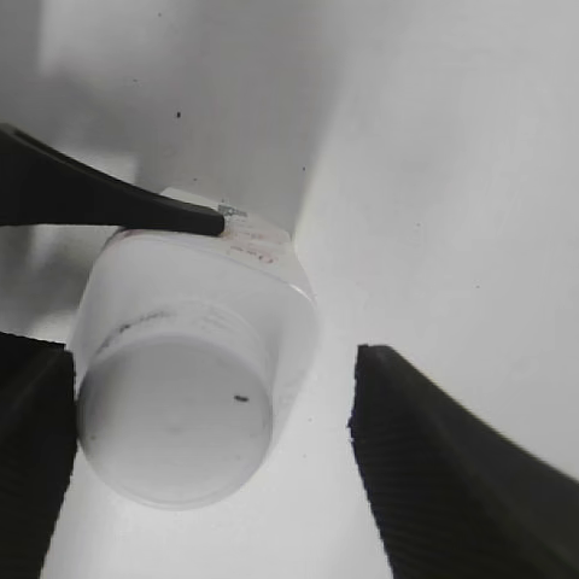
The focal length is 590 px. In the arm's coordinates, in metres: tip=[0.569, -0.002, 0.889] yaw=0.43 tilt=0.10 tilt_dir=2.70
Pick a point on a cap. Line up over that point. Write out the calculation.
Cap: pixel (175, 420)
Going straight down, the gripper lands at: (217, 391)
Gap right in the image ~ -0.008 m
Gap up in the image ~ -0.004 m
Image right, in the arm's axes = (cos(yaw), sin(yaw)) = (cos(0.43), sin(0.43)) = (0.909, 0.417)
Image up, in the arm's axes = (-sin(yaw), cos(yaw)) = (-0.417, 0.909)
Move = gap right * image right + gap up * image up = -0.008 * (0.909, 0.417) + (-0.004) * (-0.417, 0.909) = (-0.006, -0.007) m
New position = tip + move = (0.569, -0.002) + (-0.006, -0.007) = (0.563, -0.009) m
Distance to move = sqrt((-0.006)**2 + (-0.007)**2) = 0.009 m
Lined up to begin with (within 0.02 m)? 0.009 < 0.02, so yes
